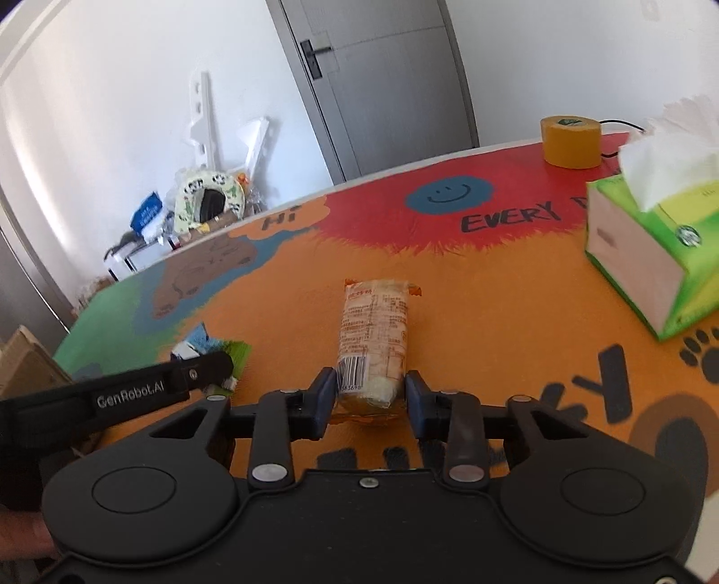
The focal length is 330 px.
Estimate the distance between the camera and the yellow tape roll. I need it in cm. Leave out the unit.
29.8
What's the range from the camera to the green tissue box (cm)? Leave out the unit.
12.6
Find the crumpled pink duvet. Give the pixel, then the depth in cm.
Crumpled pink duvet not found.
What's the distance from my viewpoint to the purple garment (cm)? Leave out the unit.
Not in frame.
